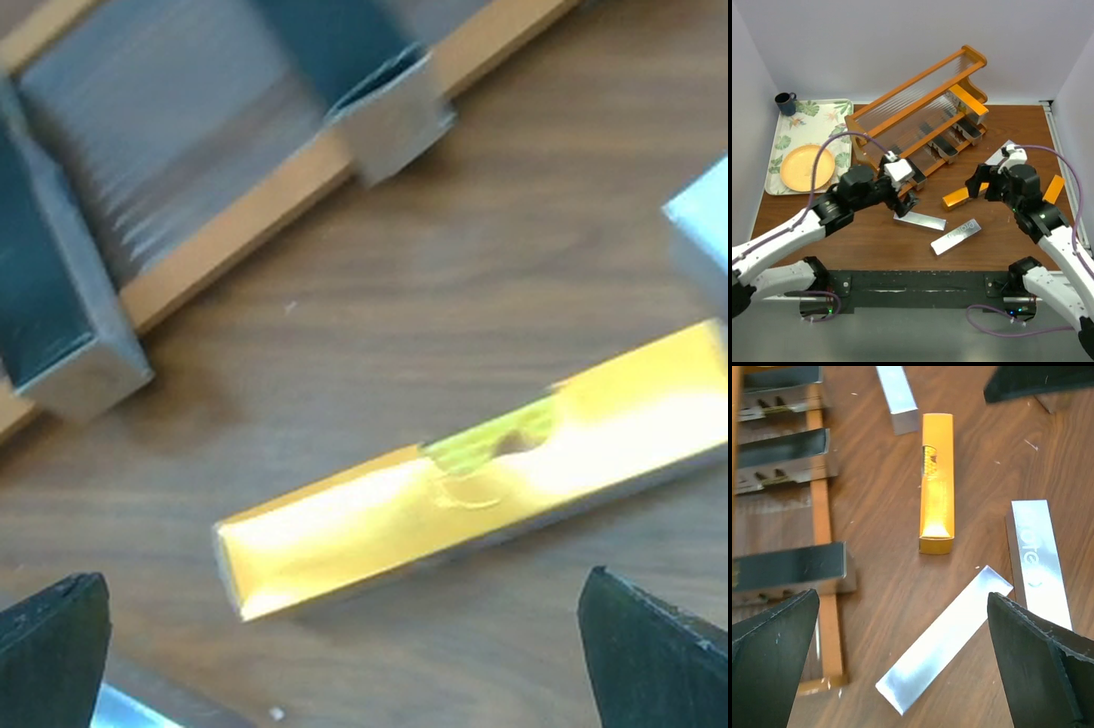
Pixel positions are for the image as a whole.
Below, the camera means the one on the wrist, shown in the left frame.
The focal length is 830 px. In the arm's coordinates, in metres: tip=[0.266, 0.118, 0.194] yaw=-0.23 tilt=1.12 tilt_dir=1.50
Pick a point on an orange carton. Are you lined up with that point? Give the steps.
Orange carton: pixel (501, 478)
Spot straight below the gripper: (496, 634)
Offset right in the image ≈ 0.012 m
Offset up in the image ≈ 0.049 m
Image right, in the arm's axes = (cos(yaw), sin(yaw)) = (cos(-0.23), sin(-0.23)) = (0.974, -0.228)
Image up, in the arm's axes = (-sin(yaw), cos(yaw)) = (0.228, 0.974)
Move = offset right × image right + offset up × image up = 0.012 × (0.974, -0.228) + 0.049 × (0.228, 0.974) = (0.023, 0.045) m
New position = tip + move = (0.266, 0.118) + (0.023, 0.045) = (0.289, 0.163) m
Length of the move = √(0.023² + 0.045²) = 0.051 m
Lined up (within 0.02 m)? 0.051 ≥ 0.02, so no
